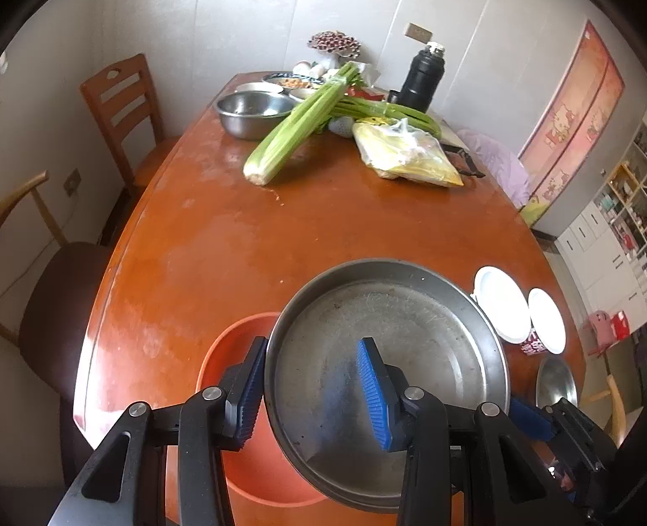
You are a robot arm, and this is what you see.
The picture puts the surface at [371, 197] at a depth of 40.4 centimeters.
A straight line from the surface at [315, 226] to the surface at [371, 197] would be 12.4 centimeters long.
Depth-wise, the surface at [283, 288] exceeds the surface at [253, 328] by 6.4 centimeters.
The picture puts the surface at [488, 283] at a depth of 29.9 centimeters.
